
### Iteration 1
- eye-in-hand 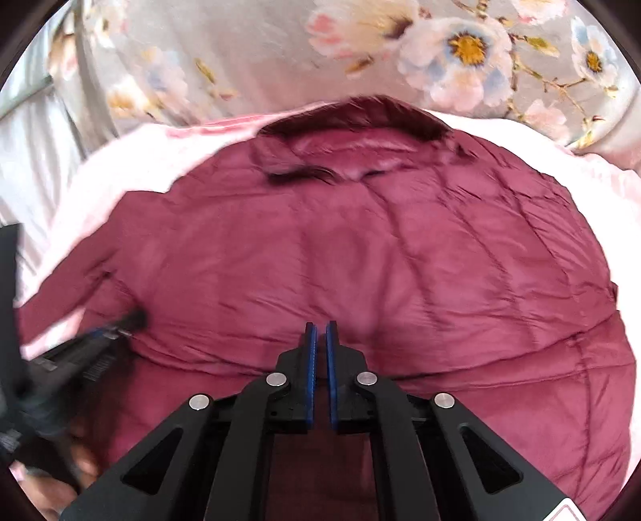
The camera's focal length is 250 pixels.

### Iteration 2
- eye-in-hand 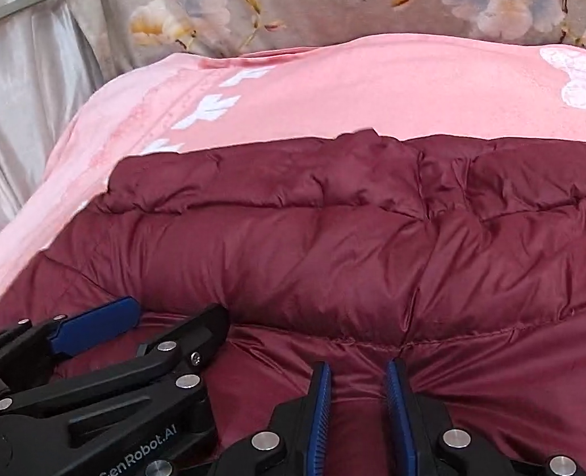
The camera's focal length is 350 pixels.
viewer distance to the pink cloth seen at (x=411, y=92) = 15.1 inches.
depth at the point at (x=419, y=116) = 13.1 inches.
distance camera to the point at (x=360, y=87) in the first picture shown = 13.6 inches.
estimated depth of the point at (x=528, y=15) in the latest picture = 16.6 inches.
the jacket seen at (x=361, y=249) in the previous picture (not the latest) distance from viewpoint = 6.3 inches.
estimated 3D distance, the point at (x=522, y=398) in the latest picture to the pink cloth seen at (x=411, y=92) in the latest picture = 15.2 inches.
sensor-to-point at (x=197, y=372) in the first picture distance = 4.5 inches.
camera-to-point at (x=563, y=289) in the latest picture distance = 3.5 inches.
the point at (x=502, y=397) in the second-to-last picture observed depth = 3.2 inches.
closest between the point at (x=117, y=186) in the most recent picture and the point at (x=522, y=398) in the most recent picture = The point at (x=522, y=398) in the most recent picture.
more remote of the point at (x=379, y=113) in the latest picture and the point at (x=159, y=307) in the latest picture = The point at (x=379, y=113) in the latest picture.
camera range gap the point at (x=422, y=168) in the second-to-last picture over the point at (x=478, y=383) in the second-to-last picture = 4.4 inches.
